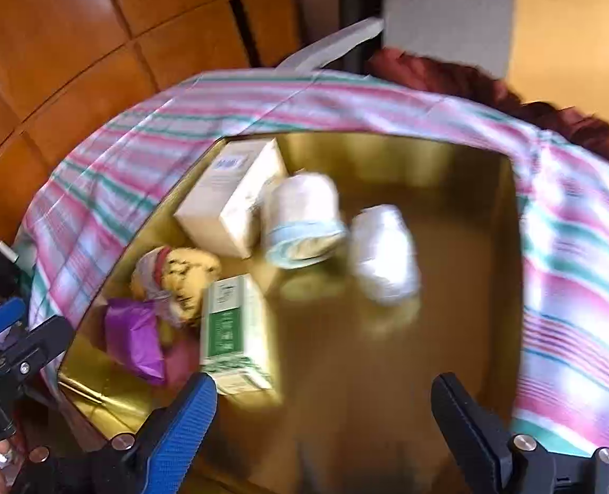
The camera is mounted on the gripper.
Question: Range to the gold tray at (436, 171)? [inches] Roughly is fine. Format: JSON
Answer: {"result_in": 10}

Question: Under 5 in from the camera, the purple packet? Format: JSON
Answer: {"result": false}

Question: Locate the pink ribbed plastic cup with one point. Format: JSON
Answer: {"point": null}

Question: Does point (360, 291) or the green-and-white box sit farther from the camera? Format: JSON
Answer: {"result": "point (360, 291)"}

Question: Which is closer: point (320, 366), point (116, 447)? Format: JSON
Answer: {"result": "point (116, 447)"}

